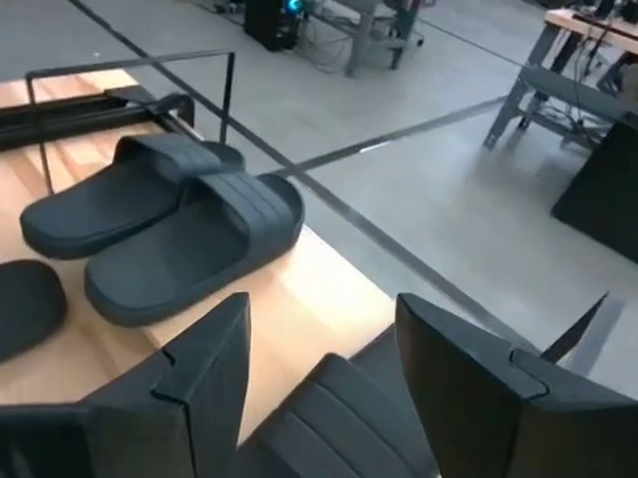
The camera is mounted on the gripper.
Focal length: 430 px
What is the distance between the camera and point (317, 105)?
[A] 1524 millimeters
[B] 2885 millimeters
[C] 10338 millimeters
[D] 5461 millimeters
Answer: B
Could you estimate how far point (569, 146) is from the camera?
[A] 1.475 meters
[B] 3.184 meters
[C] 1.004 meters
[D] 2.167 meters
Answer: B
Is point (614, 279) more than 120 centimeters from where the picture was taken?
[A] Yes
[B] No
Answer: A
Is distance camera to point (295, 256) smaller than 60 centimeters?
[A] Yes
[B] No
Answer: A
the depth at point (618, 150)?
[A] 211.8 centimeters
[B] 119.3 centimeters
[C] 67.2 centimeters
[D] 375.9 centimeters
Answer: A
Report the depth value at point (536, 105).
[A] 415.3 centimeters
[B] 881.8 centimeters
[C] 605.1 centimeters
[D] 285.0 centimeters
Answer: D
